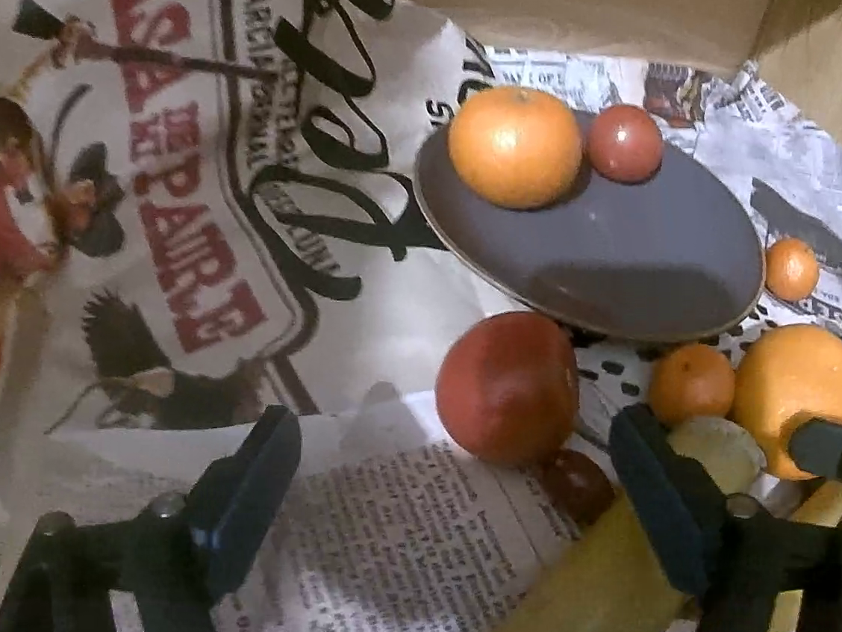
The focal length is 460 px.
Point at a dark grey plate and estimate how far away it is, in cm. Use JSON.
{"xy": [661, 260], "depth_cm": 21.9}
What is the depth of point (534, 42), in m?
0.347
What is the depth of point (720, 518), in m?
0.065
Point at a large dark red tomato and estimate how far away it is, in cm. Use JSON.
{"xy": [507, 394], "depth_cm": 12.5}
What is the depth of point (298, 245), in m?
0.200
